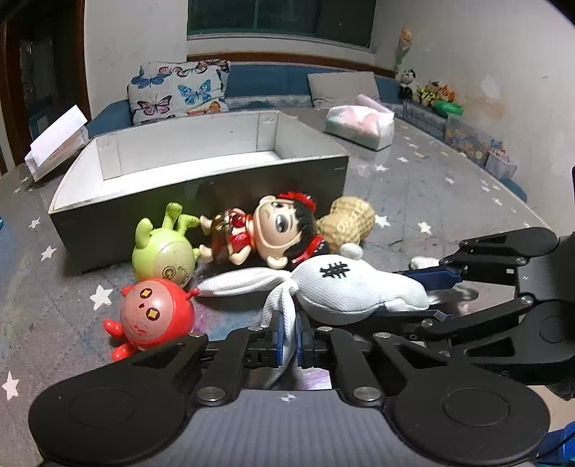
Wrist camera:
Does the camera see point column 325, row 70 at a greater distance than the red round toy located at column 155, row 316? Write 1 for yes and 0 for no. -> 1
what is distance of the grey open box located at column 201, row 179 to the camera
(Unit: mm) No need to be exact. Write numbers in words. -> one hundred ninety-three millimetres
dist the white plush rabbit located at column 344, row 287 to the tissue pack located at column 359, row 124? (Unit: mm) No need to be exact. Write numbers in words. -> four hundred three millimetres
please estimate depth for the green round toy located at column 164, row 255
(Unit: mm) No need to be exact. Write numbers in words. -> one hundred sixty-seven millimetres
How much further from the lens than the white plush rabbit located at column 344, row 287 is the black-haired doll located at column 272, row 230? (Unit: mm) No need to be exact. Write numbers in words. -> thirty-six millimetres
